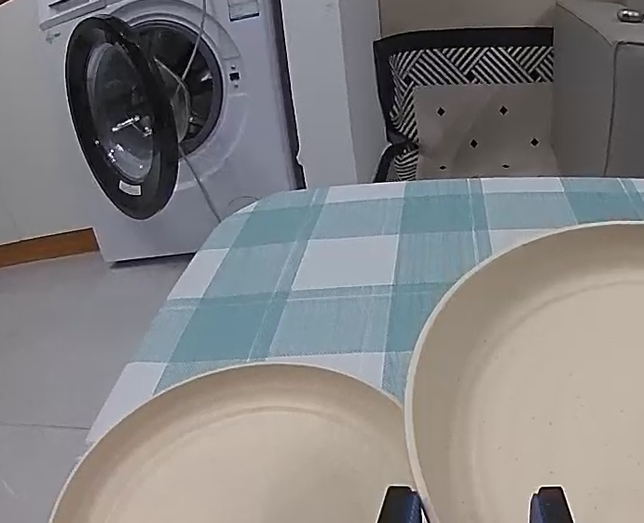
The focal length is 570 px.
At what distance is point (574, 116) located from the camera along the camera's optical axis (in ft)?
4.109

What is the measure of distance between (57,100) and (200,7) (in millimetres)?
479

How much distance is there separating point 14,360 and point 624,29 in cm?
156.7

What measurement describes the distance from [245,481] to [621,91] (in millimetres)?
920

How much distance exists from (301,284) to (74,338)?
1104 millimetres

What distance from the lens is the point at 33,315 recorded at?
4.904 feet

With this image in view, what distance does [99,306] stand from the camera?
4.735 feet

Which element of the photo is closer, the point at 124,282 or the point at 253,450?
the point at 253,450

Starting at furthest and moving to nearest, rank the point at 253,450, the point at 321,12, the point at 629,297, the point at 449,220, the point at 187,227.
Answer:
the point at 187,227 > the point at 321,12 > the point at 449,220 > the point at 253,450 > the point at 629,297

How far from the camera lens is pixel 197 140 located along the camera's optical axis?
1.346m

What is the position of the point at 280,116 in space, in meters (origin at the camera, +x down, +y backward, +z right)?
(-0.335, -1.297, -0.105)

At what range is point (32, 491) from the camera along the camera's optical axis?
93.1 centimetres

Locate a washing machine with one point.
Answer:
(169,92)

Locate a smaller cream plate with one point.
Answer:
(226,503)

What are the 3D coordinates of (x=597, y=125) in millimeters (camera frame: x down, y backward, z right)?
(-288, -1018, 523)

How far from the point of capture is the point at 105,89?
1284mm

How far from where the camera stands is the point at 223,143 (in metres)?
1.340

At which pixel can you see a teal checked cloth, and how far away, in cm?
(355, 279), 42.6 cm

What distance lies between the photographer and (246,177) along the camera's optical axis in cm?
137.6

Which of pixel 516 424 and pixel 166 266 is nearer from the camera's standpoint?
pixel 516 424
